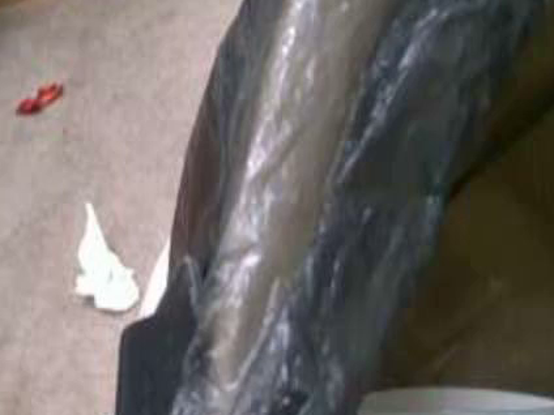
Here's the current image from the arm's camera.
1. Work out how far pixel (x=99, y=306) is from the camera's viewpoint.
0.66 m, roughly.
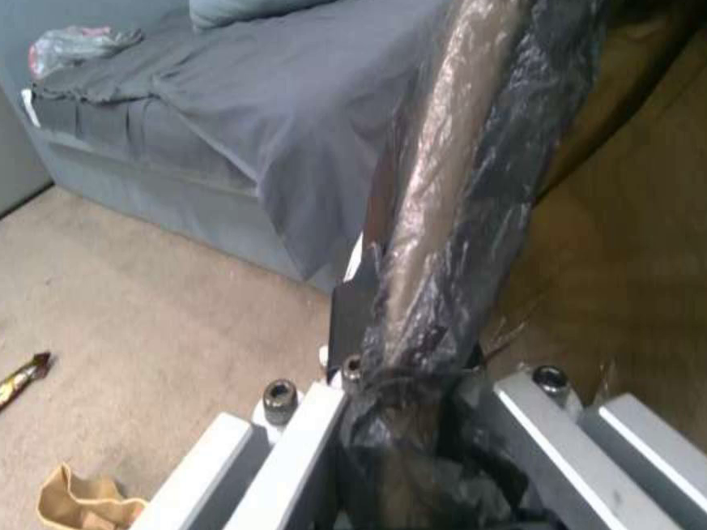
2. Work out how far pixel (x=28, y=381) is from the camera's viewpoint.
0.81 m, roughly.
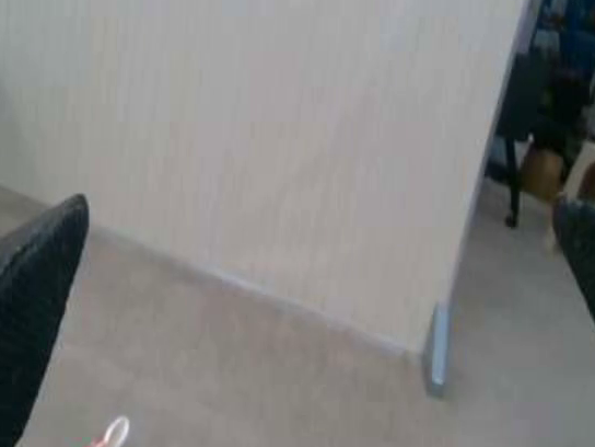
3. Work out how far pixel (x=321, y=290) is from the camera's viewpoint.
1.31 m, roughly.
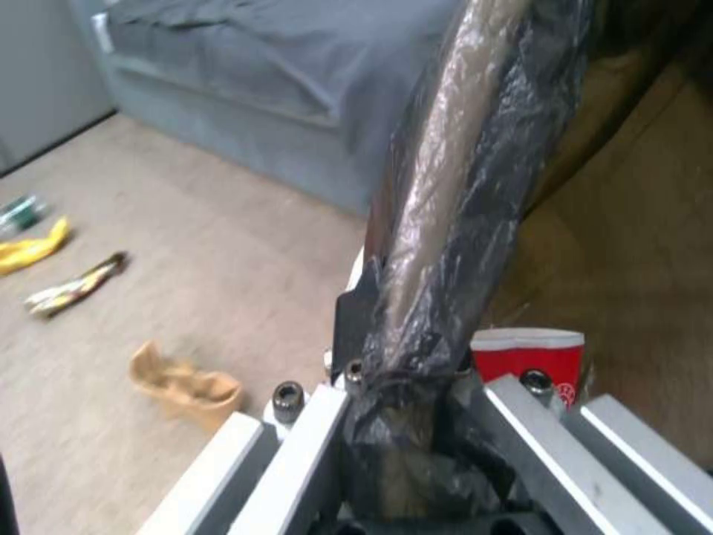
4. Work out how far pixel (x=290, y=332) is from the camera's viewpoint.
0.62 m, roughly.
